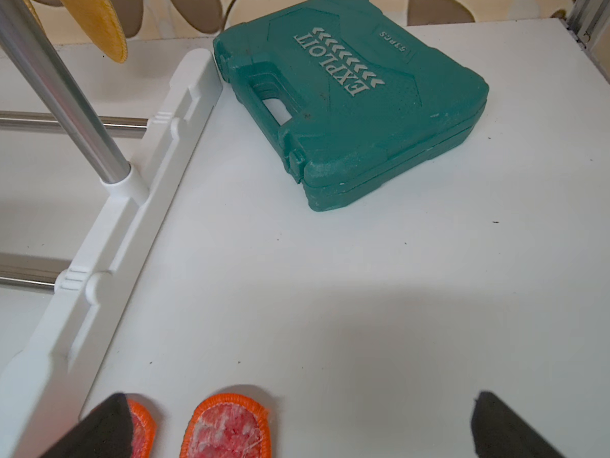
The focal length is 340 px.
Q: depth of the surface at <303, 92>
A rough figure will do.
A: 32 centimetres
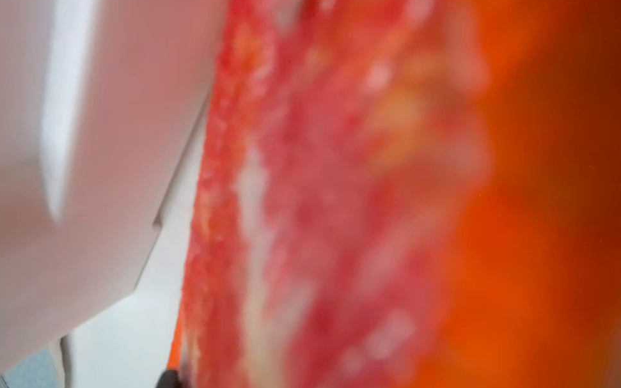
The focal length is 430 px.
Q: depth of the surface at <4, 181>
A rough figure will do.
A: 6 centimetres
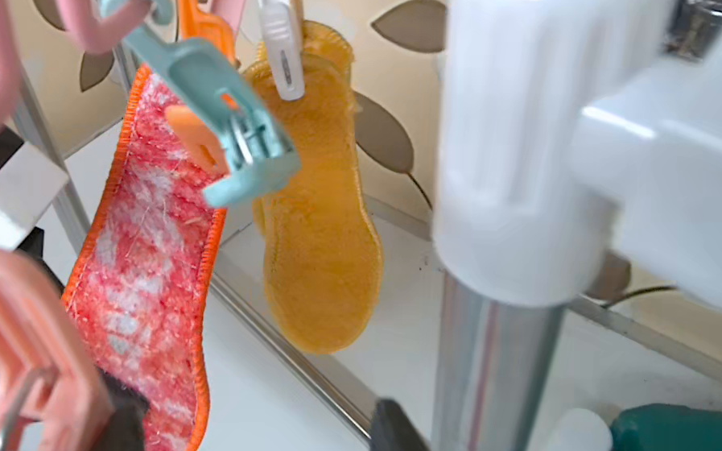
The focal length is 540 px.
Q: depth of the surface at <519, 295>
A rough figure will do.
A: 9 centimetres
